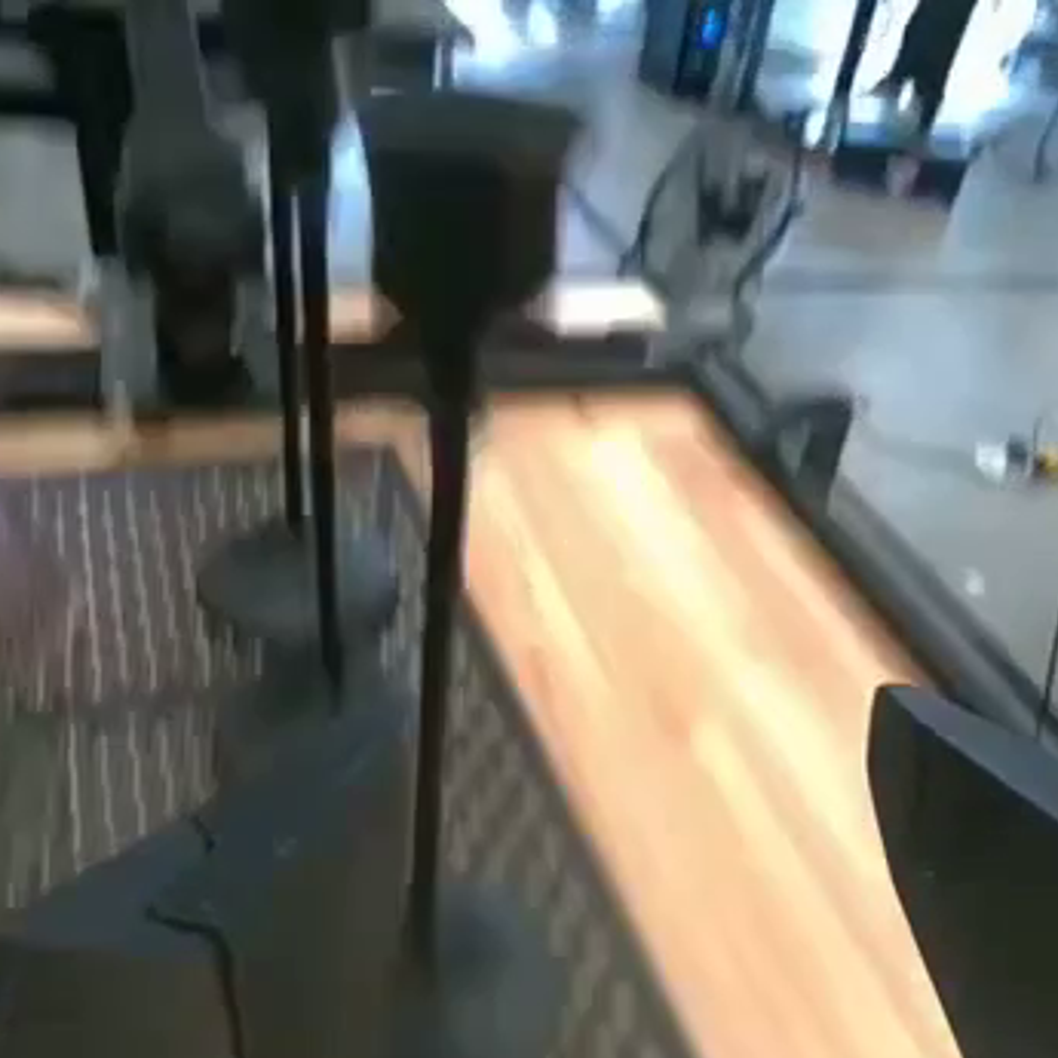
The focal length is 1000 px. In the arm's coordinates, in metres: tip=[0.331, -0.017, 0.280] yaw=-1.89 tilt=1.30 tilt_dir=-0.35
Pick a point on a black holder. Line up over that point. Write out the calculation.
Black holder: at (467, 151)
Going straight down, the gripper lands: below the picture
Offset right in the picture ≈ -0.028 m
Offset up in the picture ≈ 0.043 m
Picture right, in the arm's axes = (cos(yaw), sin(yaw)) = (cos(-1.89), sin(-1.89)) = (-0.314, -0.949)
Picture up, in the arm's axes = (-sin(yaw), cos(yaw)) = (0.949, -0.314)
Move = offset right × picture right + offset up × picture up = -0.028 × (-0.314, -0.949) + 0.043 × (0.949, -0.314) = (0.050, 0.013) m
Target = tip + move = (0.331, -0.017) + (0.050, 0.013) = (0.381, -0.004) m
Length of the move = √(0.050² + 0.013²) = 0.052 m
Lined up already (within 0.02 m)? 0.052 ≥ 0.02, so no
